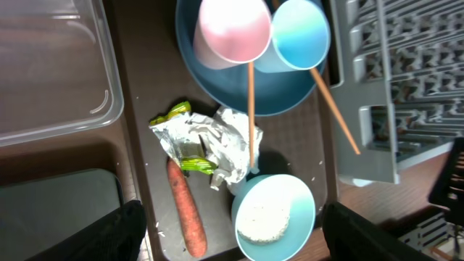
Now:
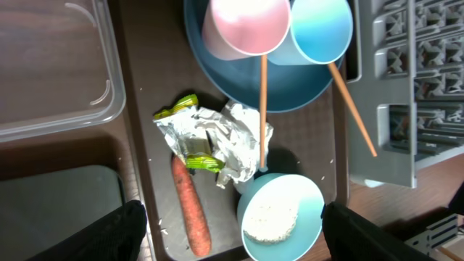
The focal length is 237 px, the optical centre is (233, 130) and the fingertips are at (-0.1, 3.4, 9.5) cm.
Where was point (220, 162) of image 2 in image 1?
[213, 164]
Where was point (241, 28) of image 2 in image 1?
[228, 40]
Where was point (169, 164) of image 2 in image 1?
[165, 167]
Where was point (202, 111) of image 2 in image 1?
[195, 116]
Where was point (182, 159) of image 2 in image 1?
[177, 162]
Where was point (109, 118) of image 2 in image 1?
[108, 122]
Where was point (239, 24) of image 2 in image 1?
[226, 36]
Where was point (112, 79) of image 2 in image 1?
[112, 88]
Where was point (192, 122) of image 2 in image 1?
[186, 127]
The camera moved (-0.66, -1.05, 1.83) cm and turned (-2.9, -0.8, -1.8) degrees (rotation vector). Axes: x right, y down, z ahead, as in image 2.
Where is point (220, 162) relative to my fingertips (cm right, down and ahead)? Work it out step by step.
In image 1: (213, 164)
Lens distortion: small
With the camera's turn undone = (213, 164) rotated by (2.9, 0.8, 1.8) degrees = (216, 151)
Shift in y = 151 - 162 = -11 px
Pixels from centre = 151 - 130 = 21 px
Depth = (focal length · move down - pixels from centre · move ahead) / shift = (237 · (-1.05) - 21 · 1.83) / (-11) = (-248.85 - 38.43) / (-11) = -287.28 / (-11) = 26.1 cm
Right of the camera = (x - centre x) · depth / focal length = (220 - 233) · 26.1 / 237 = -1.4 cm
Down from the camera = (y - centre y) · depth / focal length = (162 - 130) · 26.1 / 237 = 3.5 cm
From the fingertips = (right, down, depth) - fingertips = (-1.4, 3.5, 26.1) - (-0.1, 3.4, 9.5) = (-1.3, 0.1, 16.6) cm
Would closing now pinch that exact spot? no
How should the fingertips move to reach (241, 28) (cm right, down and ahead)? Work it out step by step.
In image 1: (228, 40)
Lens distortion: small
With the camera's turn undone = (228, 40) rotated by (2.9, 0.8, 1.8) degrees = (234, 26)
Shift in x = 234 - 241 = -7 px, too small to triangulate
Estimated depth ≈ 22.6 cm
Right of the camera = (x - centre x) · depth / focal length = (241 - 233) · 22.6 / 237 = 0.8 cm
Down from the camera = (y - centre y) · depth / focal length = (28 - 130) · 22.6 / 237 = -9.7 cm
From the fingertips = (right, down, depth) - fingertips = (0.8, -9.7, 22.6) - (-0.1, 3.4, 9.5) = (0.9, -13.1, 13.1) cm
Would closing now pinch that exact spot? no
